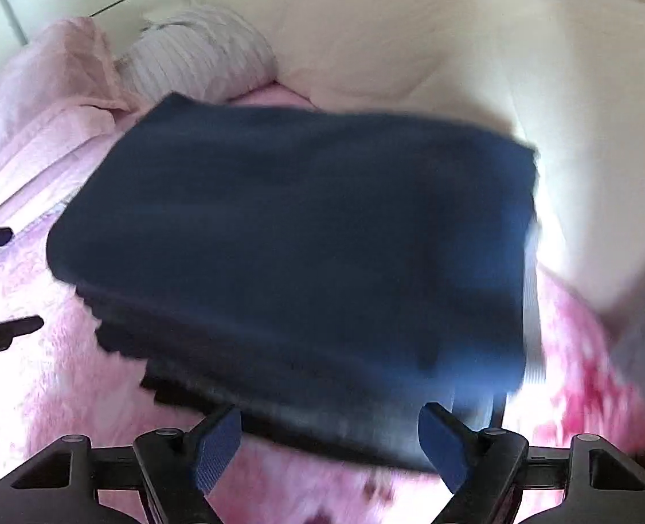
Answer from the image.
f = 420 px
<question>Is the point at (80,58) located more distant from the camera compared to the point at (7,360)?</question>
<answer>yes</answer>
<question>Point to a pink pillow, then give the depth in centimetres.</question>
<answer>(57,65), 65.5 centimeters</answer>
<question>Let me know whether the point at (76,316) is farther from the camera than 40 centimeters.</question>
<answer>yes</answer>
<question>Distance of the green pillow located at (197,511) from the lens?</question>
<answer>can't see any green pillow</answer>
